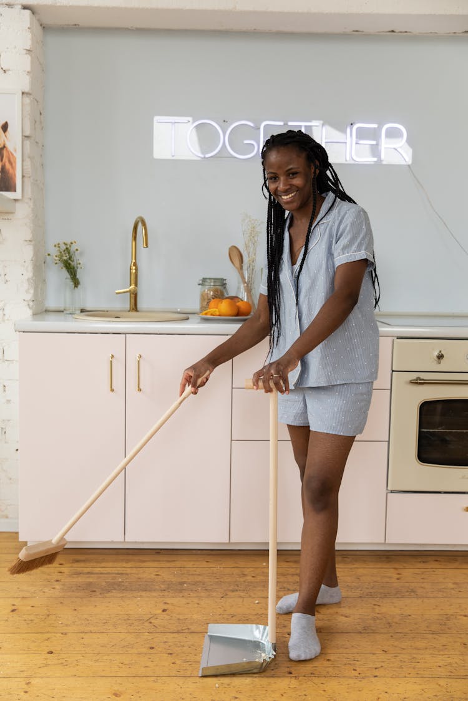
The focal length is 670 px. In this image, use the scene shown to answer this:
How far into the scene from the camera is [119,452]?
8.33 feet

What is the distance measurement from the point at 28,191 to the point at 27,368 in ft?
2.53

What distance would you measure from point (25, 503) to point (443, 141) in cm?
237

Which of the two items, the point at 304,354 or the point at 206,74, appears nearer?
the point at 304,354

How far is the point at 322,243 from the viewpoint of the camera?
1.91m

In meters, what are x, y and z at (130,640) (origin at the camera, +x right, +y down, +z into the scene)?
(-0.31, 0.86, 1.99)

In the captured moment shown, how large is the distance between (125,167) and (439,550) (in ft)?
6.97

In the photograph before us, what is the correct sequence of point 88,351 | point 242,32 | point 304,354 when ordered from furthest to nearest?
point 242,32
point 88,351
point 304,354

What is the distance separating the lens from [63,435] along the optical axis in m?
2.53

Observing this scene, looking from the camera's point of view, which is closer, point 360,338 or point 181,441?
point 360,338

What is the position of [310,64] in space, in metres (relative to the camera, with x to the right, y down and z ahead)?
(0.34, -1.27, 3.00)

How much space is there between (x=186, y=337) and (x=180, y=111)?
1.13m

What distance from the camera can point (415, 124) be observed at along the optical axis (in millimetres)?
3043

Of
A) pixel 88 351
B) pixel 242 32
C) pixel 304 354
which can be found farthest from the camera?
pixel 242 32

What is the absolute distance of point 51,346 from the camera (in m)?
2.50

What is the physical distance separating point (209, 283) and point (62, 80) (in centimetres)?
111

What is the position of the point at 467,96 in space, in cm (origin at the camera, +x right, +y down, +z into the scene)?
(105, -114, 304)

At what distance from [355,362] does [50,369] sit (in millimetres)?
1173

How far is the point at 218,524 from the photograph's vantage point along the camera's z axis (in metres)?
2.59

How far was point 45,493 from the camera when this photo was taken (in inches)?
100

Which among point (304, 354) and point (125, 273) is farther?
point (125, 273)

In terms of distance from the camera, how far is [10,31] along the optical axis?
2684 mm

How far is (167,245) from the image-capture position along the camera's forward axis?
307 centimetres
